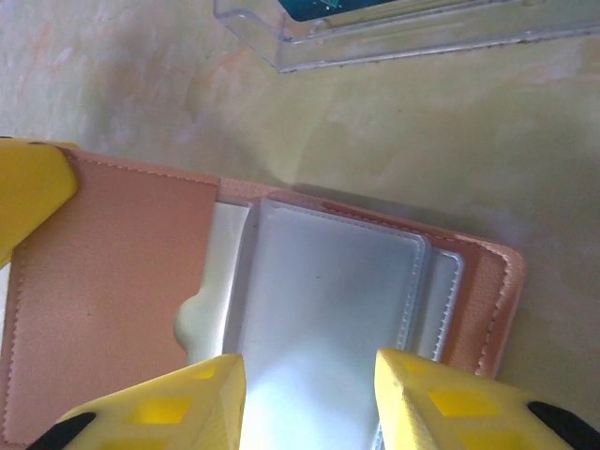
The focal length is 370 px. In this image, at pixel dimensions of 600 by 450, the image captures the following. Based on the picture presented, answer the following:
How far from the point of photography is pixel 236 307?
13.6cm

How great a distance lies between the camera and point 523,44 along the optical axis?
88mm

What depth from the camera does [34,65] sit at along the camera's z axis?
0.278 metres

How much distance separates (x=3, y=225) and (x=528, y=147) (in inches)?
4.90

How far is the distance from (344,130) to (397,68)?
2.4cm

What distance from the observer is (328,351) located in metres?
0.113

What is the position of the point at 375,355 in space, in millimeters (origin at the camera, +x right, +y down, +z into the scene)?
(21, 37, 104)

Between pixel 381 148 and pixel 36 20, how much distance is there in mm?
311

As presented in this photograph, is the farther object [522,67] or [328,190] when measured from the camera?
[328,190]

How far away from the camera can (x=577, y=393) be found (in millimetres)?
81

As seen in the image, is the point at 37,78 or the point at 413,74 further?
the point at 37,78

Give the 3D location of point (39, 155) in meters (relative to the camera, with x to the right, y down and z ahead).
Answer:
(-0.067, -0.018, 0.092)

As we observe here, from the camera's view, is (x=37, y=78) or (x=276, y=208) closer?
(x=276, y=208)

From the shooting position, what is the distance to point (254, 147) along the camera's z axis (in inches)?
5.55

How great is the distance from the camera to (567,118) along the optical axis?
0.083 meters

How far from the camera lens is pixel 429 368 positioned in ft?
0.254
